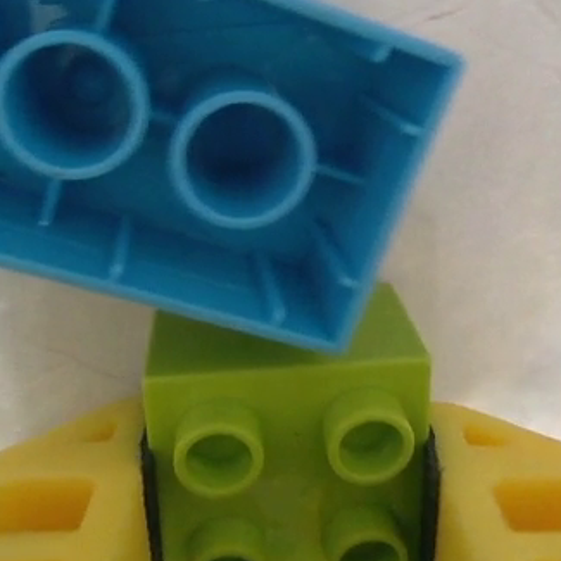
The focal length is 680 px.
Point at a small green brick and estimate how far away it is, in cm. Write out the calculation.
Pixel: (287, 449)
Edge pixels: (151, 444), (426, 439)
Size in pixels = √((426 - 151)² + (444 - 439)²) = 275 px
Actual size ≈ 3.1 cm
Distance = focal length · actual size / size in pixels = 680 · 3.1 / 275 = 7.7 cm
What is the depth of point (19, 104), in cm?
6.1
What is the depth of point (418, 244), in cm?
9.2
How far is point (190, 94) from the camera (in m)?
0.071
